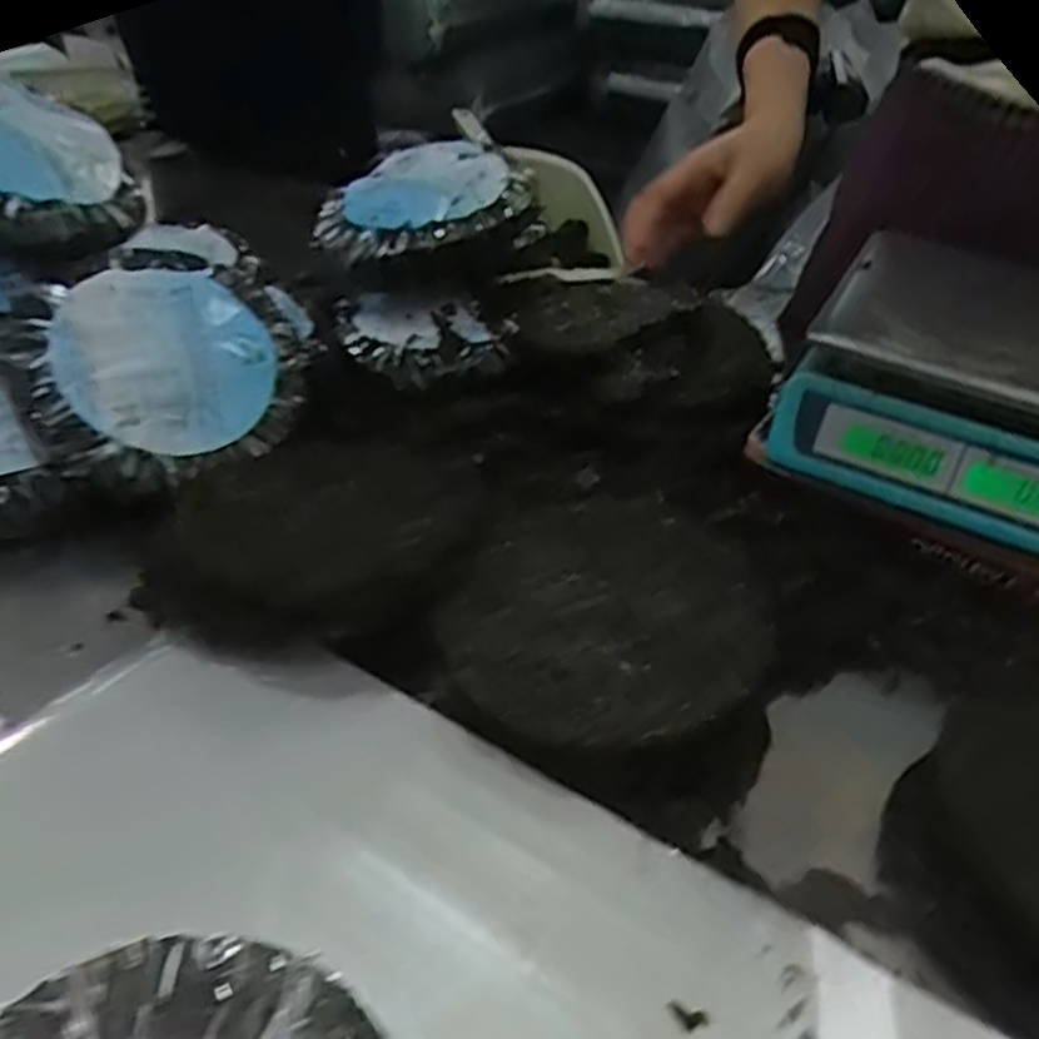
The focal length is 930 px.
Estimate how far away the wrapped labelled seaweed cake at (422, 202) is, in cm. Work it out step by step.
Endpoints: (312, 234), (527, 175)
True size ≈ 20.3 cm
Size in the image = sqrt((527 - 312)^2 + (234 - 175)^2) = 223 px
Distance from the camera = focal length * true size / size in the image = 930 * 20.3 / 223 = 84.7 cm
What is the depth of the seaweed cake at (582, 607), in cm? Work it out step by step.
Endpoints: (432, 624), (772, 624)
True size ≈ 20.9 cm
Size in the image = 772 - 432 = 340 px
Distance from the camera = focal length * true size / size in the image = 930 * 20.9 / 340 = 57.2 cm
